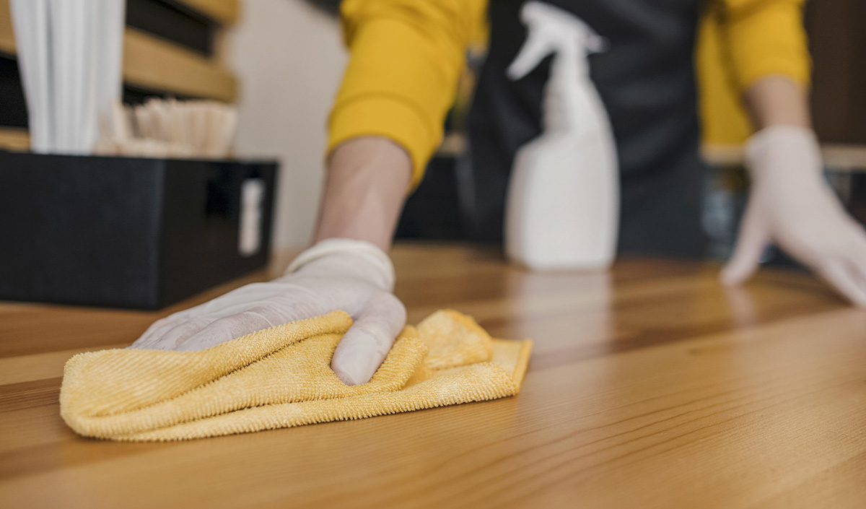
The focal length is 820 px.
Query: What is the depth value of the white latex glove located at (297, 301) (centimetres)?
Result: Approx. 51 centimeters
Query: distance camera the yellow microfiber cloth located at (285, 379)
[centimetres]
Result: Approx. 42 centimeters
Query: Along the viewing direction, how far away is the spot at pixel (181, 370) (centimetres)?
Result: Approx. 40 centimeters
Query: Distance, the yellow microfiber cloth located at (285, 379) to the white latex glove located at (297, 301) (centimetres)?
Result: Approx. 10 centimeters
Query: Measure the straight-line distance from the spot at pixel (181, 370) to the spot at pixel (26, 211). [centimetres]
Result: Approx. 27 centimeters
